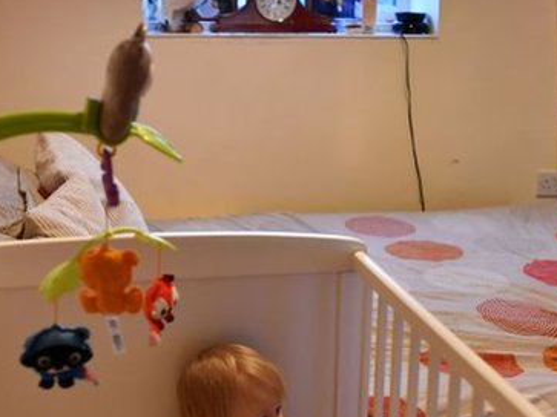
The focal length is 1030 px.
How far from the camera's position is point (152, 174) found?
11.4ft

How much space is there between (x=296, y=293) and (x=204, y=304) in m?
0.15

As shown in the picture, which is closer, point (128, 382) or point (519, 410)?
point (519, 410)

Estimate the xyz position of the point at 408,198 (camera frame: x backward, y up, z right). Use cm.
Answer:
(-370, 3, 47)

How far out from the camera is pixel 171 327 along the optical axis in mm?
1654

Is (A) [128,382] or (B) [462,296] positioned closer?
(A) [128,382]

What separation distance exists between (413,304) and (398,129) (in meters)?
2.25

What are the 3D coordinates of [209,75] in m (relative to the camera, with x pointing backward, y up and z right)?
(-3.43, 0.43, -0.23)

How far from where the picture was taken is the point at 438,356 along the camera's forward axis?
135 cm

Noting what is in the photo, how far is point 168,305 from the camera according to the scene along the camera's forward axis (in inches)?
50.4

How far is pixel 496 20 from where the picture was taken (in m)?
3.62

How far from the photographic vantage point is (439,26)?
3.57 metres

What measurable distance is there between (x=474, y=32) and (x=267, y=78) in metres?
0.75

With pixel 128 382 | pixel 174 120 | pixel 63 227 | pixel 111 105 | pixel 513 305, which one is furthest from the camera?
pixel 174 120

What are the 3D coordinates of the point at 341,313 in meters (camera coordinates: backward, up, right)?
(-1.72, -0.18, 0.11)

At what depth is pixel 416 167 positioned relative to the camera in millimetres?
3679

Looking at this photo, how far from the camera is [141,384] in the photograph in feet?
5.49

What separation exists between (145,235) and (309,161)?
2381 millimetres

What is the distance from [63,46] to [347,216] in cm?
106

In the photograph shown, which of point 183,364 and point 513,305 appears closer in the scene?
point 183,364

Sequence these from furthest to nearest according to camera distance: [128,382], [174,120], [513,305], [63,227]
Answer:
1. [174,120]
2. [513,305]
3. [63,227]
4. [128,382]

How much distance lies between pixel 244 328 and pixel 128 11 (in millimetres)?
1907

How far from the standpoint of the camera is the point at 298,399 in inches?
68.3
